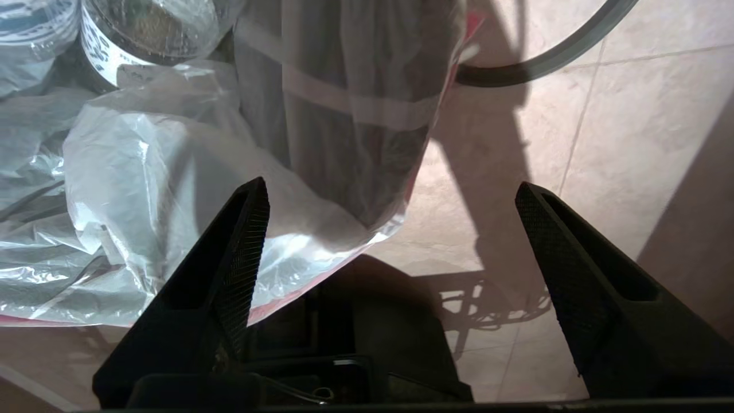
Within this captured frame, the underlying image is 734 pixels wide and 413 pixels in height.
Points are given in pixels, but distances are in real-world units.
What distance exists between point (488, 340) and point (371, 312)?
35.5 centimetres

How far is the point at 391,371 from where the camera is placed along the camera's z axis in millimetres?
415

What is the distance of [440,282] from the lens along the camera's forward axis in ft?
2.077

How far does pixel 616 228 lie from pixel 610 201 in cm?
6.8

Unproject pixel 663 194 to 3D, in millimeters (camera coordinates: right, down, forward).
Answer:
(434, -18, 532)

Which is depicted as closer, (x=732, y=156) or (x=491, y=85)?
(x=491, y=85)

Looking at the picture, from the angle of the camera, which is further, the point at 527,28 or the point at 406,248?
the point at 406,248

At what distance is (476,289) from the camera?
654 mm

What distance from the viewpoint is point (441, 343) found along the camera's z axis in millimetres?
584

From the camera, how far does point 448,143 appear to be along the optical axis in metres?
0.450

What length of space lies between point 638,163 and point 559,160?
115mm

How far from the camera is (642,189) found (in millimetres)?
522

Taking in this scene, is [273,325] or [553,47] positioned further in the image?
[273,325]

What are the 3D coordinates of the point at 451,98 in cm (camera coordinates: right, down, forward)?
(9.5, -12.0, 41.3)

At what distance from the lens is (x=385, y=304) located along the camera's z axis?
1.979ft

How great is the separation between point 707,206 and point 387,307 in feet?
1.697

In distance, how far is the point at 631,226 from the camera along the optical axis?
0.575m

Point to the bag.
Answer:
[144, 172]
